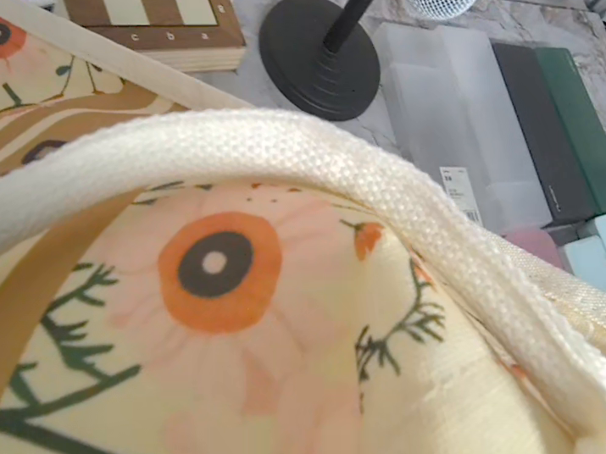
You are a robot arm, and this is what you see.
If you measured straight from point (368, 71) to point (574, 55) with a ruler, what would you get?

349 mm

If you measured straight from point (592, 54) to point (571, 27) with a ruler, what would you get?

44 mm

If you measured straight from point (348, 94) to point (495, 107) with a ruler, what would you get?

167 mm

